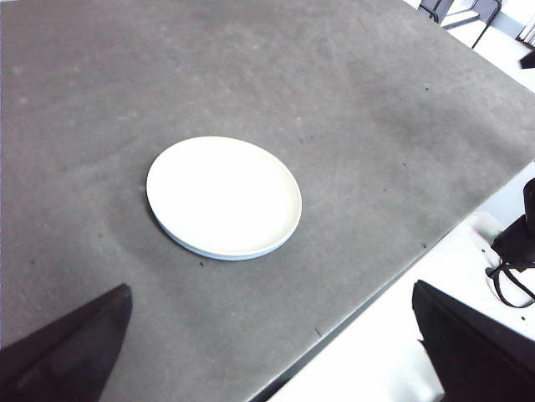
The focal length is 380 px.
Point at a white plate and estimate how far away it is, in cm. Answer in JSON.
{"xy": [224, 195], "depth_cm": 52.0}
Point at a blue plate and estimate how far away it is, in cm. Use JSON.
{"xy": [196, 248], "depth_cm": 45.9}
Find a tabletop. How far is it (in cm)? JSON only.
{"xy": [376, 126], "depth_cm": 70.1}
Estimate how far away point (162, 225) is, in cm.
46.8
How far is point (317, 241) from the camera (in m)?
0.519
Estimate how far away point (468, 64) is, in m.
0.928
